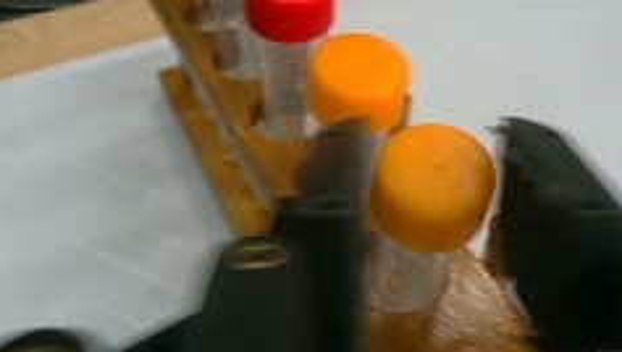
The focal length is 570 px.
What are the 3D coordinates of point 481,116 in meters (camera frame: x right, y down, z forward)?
(0.088, -0.030, 0.282)

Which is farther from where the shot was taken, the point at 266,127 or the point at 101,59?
the point at 101,59

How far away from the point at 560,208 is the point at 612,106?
0.834 feet

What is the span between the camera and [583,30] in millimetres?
330

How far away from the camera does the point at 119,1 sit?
0.41 m

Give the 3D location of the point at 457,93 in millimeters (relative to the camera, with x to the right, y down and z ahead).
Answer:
(79, -44, 295)

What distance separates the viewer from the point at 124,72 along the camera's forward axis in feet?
1.05

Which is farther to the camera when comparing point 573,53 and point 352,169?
point 573,53

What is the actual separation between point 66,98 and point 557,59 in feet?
0.88

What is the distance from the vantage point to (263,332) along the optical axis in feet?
0.19

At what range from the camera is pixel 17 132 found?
29.0 cm

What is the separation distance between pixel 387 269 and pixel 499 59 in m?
0.25

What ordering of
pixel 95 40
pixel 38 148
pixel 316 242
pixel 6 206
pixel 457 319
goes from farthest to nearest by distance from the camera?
1. pixel 95 40
2. pixel 38 148
3. pixel 6 206
4. pixel 457 319
5. pixel 316 242

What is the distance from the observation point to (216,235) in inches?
9.38

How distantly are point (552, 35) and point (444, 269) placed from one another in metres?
0.28

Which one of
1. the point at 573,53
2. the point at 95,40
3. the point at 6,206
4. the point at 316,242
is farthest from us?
the point at 95,40

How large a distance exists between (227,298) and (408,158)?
3.6 centimetres

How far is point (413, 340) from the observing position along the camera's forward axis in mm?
115

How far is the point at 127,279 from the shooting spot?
0.23 m

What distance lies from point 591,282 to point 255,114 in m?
0.11

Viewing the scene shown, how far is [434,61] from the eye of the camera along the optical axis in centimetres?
31.5

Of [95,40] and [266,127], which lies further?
[95,40]

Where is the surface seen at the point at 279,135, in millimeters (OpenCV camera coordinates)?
(-8, -11, 153)
